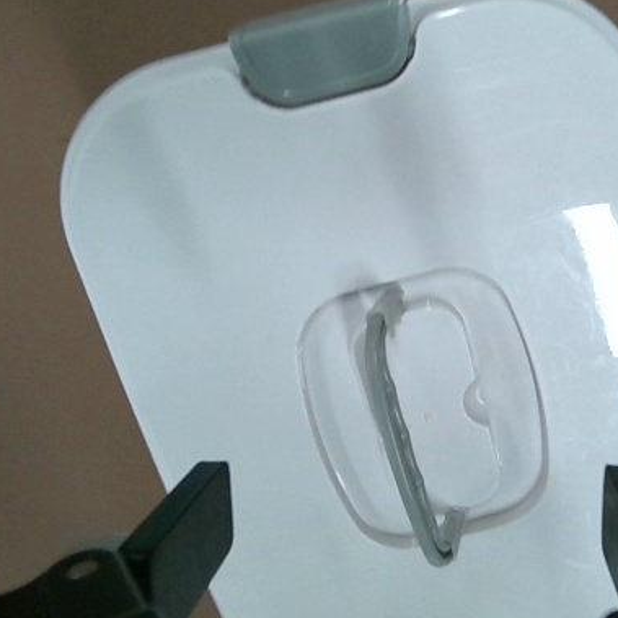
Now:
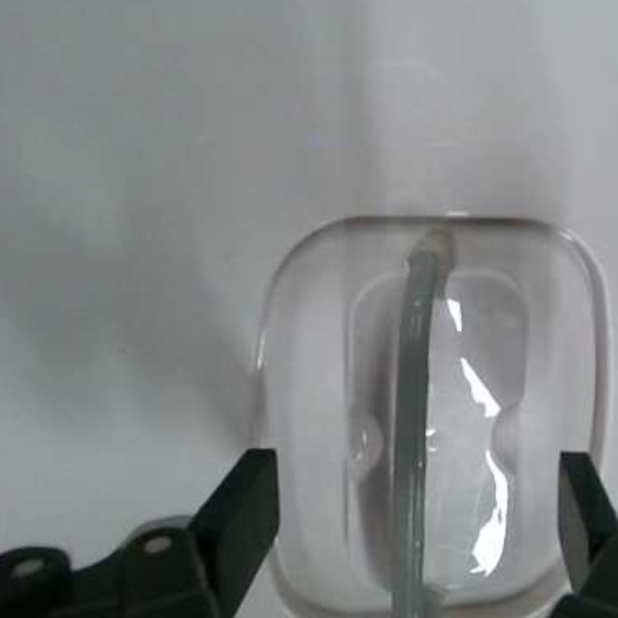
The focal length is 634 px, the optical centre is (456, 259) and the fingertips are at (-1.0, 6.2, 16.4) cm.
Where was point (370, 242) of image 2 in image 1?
[353, 305]
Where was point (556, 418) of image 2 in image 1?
[507, 384]
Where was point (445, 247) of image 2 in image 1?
[392, 308]
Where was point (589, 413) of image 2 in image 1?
[530, 378]
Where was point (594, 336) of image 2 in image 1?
[517, 330]
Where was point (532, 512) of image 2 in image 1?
[510, 448]
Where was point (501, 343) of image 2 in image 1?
[453, 346]
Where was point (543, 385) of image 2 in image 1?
[491, 366]
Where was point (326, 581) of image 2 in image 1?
[389, 517]
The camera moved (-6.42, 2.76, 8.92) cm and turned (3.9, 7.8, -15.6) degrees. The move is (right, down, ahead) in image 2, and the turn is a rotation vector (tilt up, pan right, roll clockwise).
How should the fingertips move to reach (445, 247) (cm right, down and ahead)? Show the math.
Same point in image 1: (392, 308)
Lens distortion: small
Corrected for the turn = (392, 308) rotated by (-3.9, -7.8, 15.6) degrees = (286, 321)
Disparity in x = 286 - 445 = -159 px
Pixels from centre = 286 - 456 = -170 px
Depth = (focal length × move right - pixels from centre × move ahead) / disparity = (634 × (-6.42) - (-170) × 8.92) / (-159) = (-4070.28 - (-1516.4)) / (-159) = -2553.88 / (-159) = 16.1 cm
Right of the camera = (x - centre x) × depth / focal length = (445 - 456) × 16.1 / 634 = -0.3 cm
Down from the camera = (y - centre y) × depth / focal length = (247 - 259) × 16.1 / 634 = -0.3 cm
From the fingertips = (right, down, depth) - fingertips = (-0.3, -0.3, 16.1) - (-1.0, 6.2, 16.4) = (0.7, -6.5, -0.3) cm
Between the fingers? no
